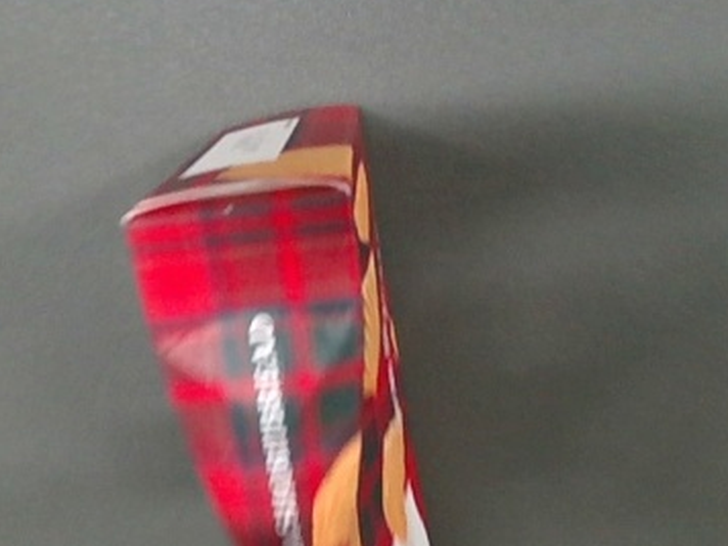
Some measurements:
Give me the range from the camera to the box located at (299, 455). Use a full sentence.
The distance from the camera to the box located at (299, 455) comes out to 144 millimeters.

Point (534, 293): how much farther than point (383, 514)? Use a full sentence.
The extra depth of point (534, 293) over point (383, 514) is 63 millimeters.

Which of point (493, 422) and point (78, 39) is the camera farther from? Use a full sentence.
Between point (493, 422) and point (78, 39), the more distant from the lens is point (493, 422).

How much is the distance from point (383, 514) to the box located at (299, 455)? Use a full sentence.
The box located at (299, 455) lies at a distance from point (383, 514) of about 52 millimeters.

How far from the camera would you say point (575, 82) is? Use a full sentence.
The distance from the camera to point (575, 82) comes out to 234 millimeters.

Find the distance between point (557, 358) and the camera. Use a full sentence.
The camera sees point (557, 358) at a depth of 256 millimeters.

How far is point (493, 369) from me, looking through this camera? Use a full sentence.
From where the picture was taken, point (493, 369) is about 256 millimeters away.

